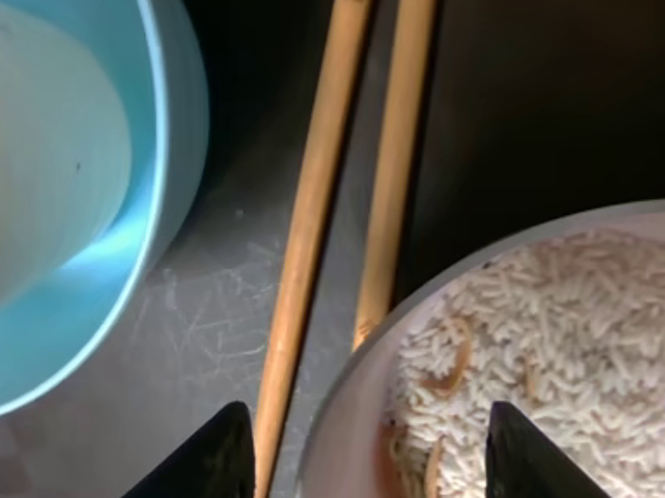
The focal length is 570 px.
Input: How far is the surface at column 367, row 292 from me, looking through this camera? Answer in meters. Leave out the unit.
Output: 0.135
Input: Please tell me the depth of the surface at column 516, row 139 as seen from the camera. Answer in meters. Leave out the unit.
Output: 0.122
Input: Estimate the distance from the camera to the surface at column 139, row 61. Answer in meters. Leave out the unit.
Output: 0.130
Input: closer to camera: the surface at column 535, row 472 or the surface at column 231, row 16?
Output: surface at column 535, row 472
